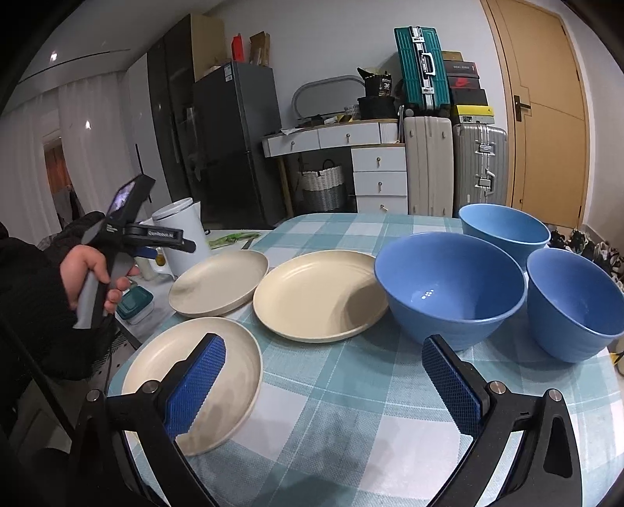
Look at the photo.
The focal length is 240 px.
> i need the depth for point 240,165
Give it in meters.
1.670 m
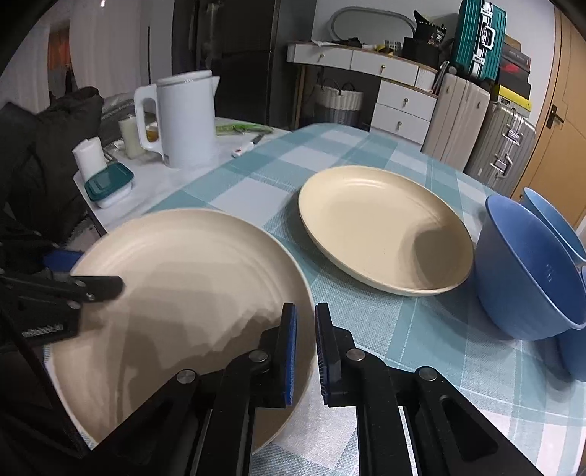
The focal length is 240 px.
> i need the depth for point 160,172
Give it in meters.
0.489 m
